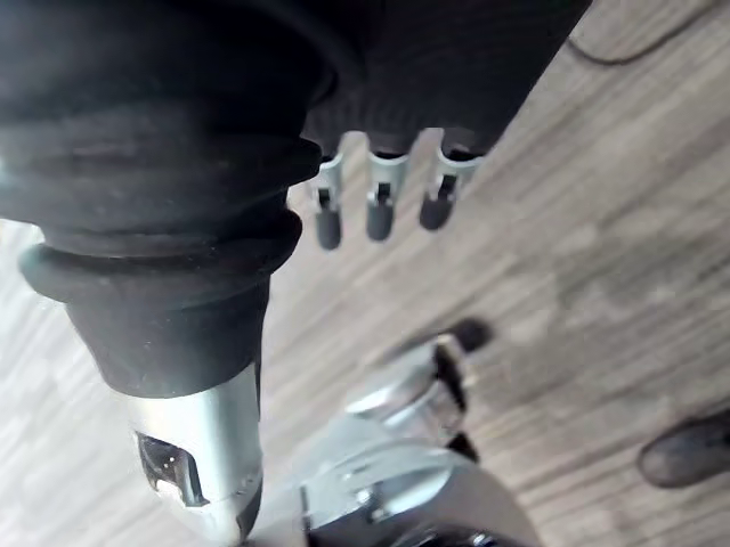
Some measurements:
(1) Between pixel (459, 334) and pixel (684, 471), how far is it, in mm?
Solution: about 328 millimeters
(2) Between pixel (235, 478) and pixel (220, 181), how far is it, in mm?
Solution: about 129 millimeters
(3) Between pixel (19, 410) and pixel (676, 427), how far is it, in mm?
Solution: about 1739 millimeters
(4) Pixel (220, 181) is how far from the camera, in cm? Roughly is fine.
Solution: about 5 centimeters
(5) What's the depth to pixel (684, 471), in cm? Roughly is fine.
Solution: about 44 centimeters
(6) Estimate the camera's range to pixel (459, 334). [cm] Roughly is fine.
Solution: about 55 centimeters
